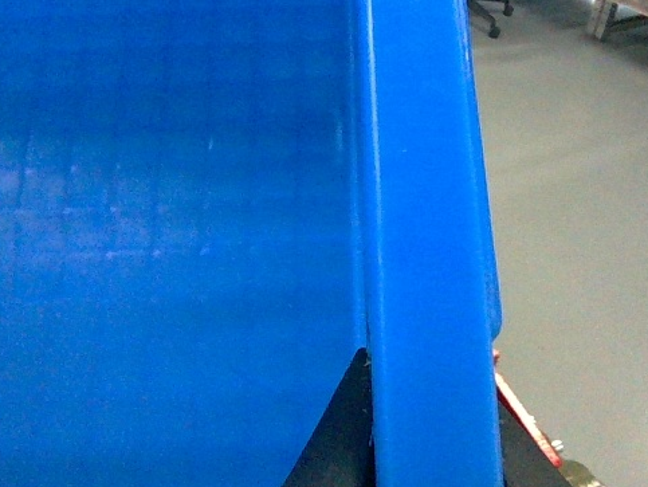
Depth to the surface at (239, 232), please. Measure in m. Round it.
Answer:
0.24 metres
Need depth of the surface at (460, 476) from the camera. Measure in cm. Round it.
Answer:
6 centimetres
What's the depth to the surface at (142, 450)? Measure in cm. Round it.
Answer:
22 centimetres
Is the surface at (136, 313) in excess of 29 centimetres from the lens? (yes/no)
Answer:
no
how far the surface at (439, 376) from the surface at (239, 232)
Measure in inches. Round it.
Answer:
7 inches
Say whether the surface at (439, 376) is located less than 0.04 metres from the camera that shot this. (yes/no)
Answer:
no
